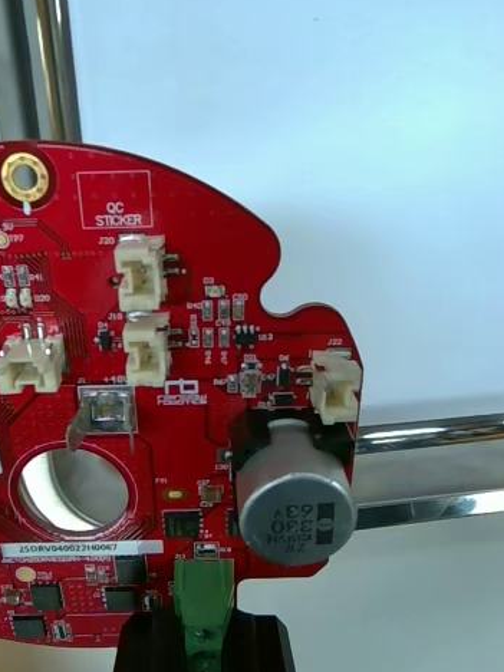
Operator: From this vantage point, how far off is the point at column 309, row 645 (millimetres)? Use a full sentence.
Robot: The distance from the camera to the point at column 309, row 645 is 261 mm.
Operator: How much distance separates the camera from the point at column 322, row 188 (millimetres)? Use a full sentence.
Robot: From where the picture was taken, the point at column 322, row 188 is about 189 mm away.
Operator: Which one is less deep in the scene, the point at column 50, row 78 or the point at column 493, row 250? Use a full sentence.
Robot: From the camera's viewpoint, the closer of the point at column 50, row 78 and the point at column 493, row 250 is the point at column 50, row 78.
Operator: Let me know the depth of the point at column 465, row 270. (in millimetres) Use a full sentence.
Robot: The z-distance from the camera to the point at column 465, row 270 is 209 mm.
